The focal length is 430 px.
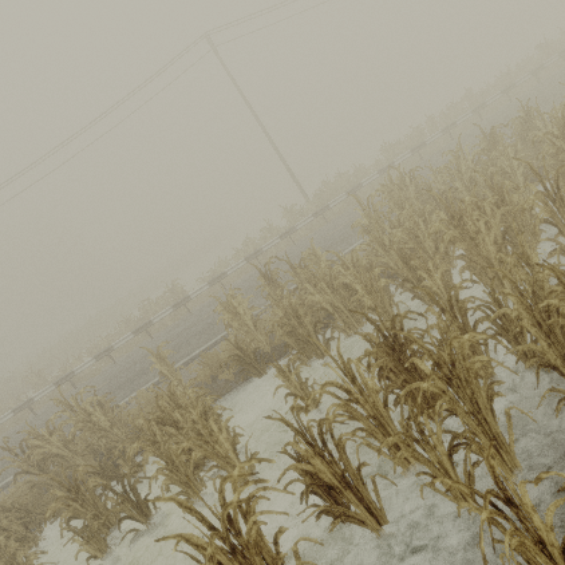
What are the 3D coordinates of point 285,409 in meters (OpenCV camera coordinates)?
(0.12, 2.46, 8.61)

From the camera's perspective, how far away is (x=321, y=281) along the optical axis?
29.2 ft

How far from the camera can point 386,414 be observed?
15.2 feet

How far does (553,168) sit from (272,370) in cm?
743

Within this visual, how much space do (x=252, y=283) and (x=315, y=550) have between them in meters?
13.1

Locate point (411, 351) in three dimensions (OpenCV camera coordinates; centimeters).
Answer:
(157, 82, 506)

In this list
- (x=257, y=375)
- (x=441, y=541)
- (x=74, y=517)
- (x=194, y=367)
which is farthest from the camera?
(x=194, y=367)

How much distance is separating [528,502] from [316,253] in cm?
852

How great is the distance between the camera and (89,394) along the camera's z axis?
1717cm

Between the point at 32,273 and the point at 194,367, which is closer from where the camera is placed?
the point at 194,367

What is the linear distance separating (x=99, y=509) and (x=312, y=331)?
15.0 ft

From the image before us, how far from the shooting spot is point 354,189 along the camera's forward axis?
20.9 metres

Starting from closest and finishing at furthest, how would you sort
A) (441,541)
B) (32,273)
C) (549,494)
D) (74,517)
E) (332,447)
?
(549,494) → (441,541) → (332,447) → (74,517) → (32,273)

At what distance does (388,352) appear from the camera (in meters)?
5.01

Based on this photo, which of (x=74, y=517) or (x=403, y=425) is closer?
(x=403, y=425)

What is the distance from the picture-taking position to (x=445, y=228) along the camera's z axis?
6573 millimetres

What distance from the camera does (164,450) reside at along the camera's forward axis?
707 centimetres

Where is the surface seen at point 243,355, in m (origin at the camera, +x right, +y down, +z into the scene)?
(-0.78, 1.53, 9.39)

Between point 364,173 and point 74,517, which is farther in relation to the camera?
point 364,173
